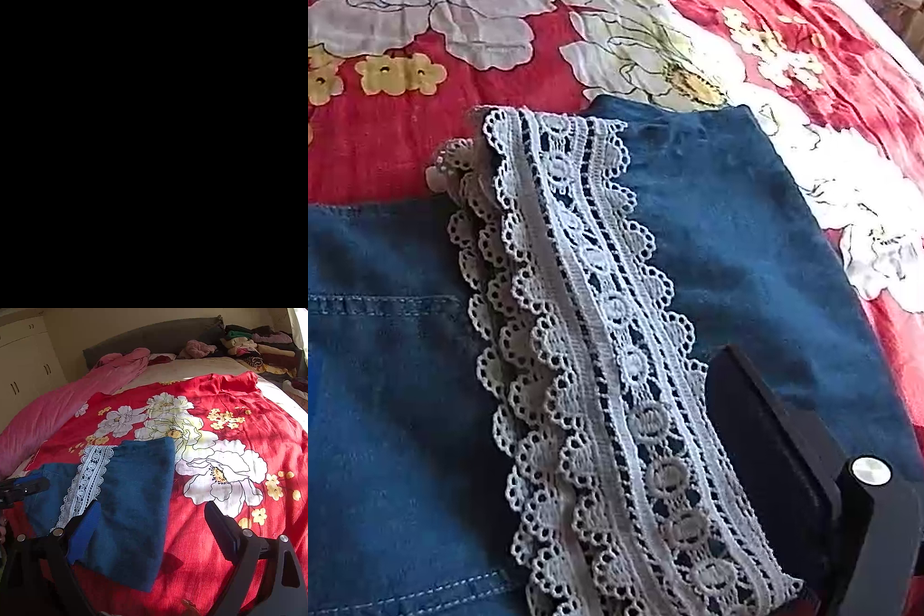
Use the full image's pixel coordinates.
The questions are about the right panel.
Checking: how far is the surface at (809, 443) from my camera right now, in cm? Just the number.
8.8
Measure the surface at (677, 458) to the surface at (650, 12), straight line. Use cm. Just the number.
30.6
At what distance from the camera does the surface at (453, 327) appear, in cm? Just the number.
17.6
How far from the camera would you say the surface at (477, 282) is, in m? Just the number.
0.185
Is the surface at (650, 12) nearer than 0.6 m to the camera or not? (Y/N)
Y
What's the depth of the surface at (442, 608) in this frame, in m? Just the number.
0.139
